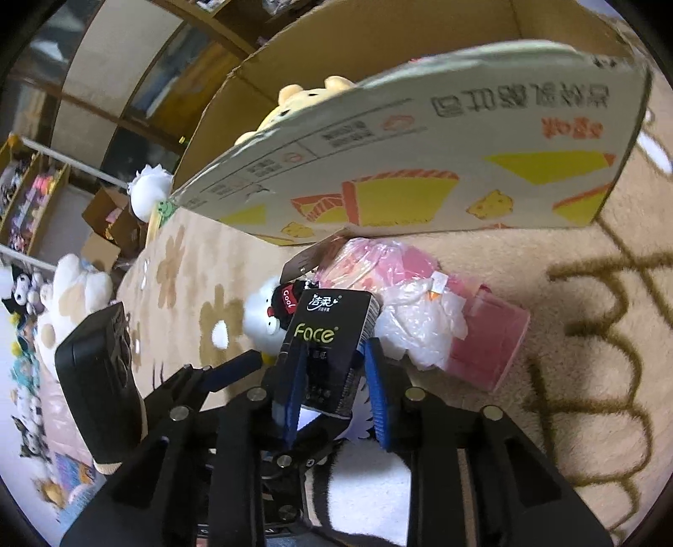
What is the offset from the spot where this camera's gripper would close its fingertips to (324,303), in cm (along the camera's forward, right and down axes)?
(0.9, -0.7, -2.4)

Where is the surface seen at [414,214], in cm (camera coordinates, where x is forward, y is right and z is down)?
(12.8, 4.1, -3.4)

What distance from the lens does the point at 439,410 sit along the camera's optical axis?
0.219 feet

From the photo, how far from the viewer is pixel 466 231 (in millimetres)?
135

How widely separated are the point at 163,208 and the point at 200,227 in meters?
0.533

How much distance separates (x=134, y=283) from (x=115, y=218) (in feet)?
1.807

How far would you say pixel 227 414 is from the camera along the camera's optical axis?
0.211ft

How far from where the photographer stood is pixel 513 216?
0.104m

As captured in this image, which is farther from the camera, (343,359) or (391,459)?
(391,459)

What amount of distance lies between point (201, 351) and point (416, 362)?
0.269 m

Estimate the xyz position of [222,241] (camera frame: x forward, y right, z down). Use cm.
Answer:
(30.1, -14.2, -4.8)

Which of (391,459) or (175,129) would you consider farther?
(175,129)

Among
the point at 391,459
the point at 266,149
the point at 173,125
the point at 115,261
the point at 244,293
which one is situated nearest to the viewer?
the point at 266,149

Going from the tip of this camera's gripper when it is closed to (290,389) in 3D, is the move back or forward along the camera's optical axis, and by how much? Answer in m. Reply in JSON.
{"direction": "back", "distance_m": 0.049}

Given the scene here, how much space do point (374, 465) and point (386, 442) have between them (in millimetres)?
108

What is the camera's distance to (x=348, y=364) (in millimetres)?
110

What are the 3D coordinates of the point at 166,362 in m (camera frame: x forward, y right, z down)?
(0.348, -0.281, 0.137)

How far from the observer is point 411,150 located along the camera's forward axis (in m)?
0.078

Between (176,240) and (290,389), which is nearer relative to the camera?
(290,389)

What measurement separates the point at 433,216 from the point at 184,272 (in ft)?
1.209

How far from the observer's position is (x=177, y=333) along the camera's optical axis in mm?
336

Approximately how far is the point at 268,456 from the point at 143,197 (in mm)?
1047

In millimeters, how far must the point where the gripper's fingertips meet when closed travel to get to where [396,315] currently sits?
35

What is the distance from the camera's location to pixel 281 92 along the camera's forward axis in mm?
150

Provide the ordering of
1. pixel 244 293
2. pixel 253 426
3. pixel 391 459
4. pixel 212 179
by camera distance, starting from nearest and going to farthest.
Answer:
pixel 253 426, pixel 212 179, pixel 391 459, pixel 244 293

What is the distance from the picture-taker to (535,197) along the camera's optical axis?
0.275ft

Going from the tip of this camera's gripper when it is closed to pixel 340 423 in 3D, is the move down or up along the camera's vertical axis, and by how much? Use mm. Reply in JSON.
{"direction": "down", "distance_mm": 40}
